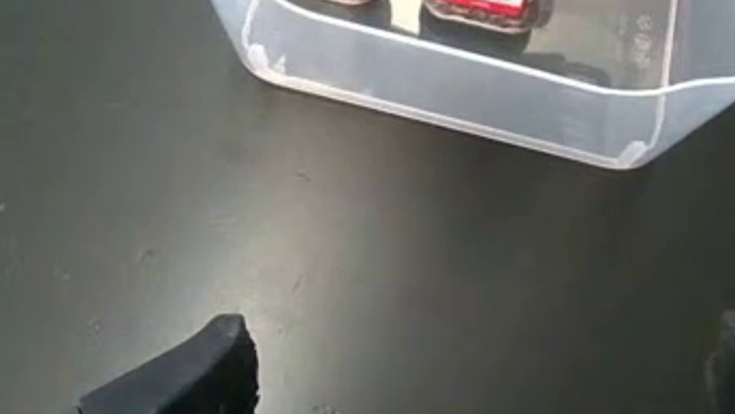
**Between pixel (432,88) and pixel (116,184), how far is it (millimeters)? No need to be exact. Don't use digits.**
One hundred twenty-two millimetres

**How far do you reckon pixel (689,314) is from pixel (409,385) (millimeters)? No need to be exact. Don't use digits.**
One hundred nine millimetres

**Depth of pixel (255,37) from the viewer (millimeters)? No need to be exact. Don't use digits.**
Two hundred forty-five millimetres

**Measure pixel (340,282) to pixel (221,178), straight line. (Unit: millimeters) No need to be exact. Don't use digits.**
Sixty-one millimetres

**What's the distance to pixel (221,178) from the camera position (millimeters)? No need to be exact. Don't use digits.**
Two hundred sixty-five millimetres

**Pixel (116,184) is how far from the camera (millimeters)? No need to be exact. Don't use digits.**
Two hundred sixty-three millimetres

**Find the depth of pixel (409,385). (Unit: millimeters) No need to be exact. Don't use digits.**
Two hundred thirty-eight millimetres

